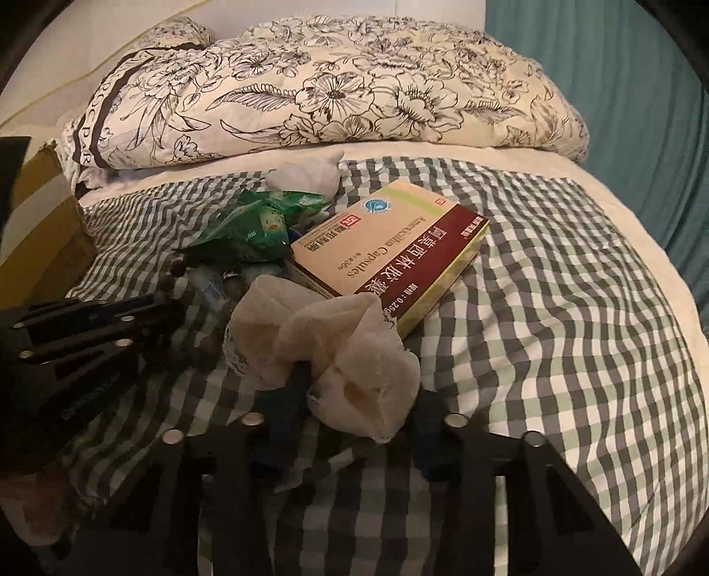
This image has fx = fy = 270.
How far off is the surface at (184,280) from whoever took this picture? 16.8 centimeters
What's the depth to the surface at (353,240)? 14.1 centimeters
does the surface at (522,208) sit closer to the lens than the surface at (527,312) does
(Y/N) N
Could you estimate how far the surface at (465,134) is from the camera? 32.7 centimeters
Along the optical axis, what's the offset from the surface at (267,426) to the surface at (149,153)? 23.6 centimeters
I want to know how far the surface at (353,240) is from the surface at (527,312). 10.5 centimeters
